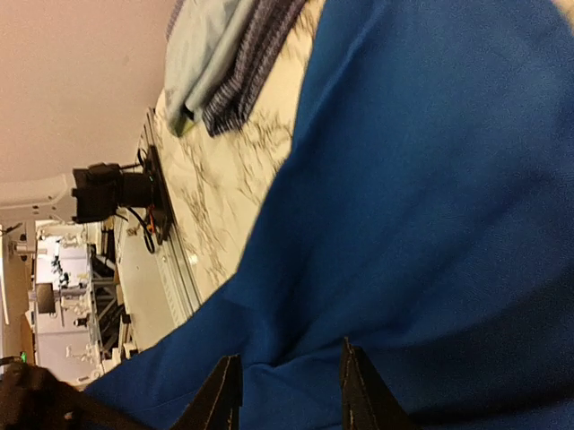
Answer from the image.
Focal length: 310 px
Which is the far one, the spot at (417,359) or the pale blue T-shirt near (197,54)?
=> pale blue T-shirt near (197,54)
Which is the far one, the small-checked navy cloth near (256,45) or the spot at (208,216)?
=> spot at (208,216)
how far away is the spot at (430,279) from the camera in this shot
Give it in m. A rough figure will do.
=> 0.12
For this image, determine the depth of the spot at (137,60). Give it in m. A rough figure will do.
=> 0.52
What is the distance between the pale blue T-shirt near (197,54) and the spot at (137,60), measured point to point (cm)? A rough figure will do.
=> 38
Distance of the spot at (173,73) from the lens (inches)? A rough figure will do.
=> 11
